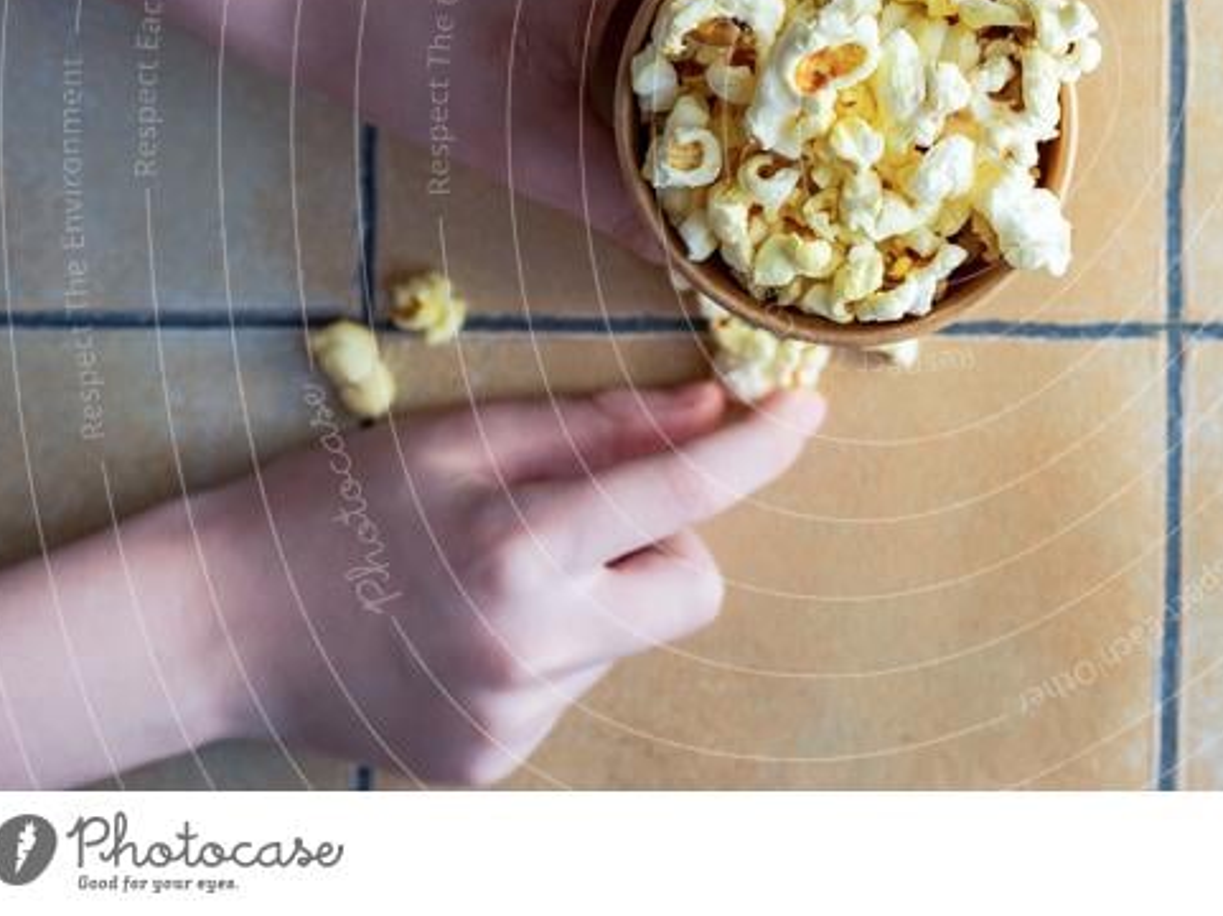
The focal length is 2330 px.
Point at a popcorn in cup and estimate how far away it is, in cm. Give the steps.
Location: (853, 115)
Opposite edges: (619, 90), (1071, 141)
Apparent size = sqrt((1071 - 619)^2 + (141 - 90)^2) = 455 px
True size: about 9.0 cm
Depth = focal length * true size / apparent size = 2330 * 9.0 / 455 = 46.1 cm
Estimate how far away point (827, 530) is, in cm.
55.9
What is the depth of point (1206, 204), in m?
0.558
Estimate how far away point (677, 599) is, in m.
0.551
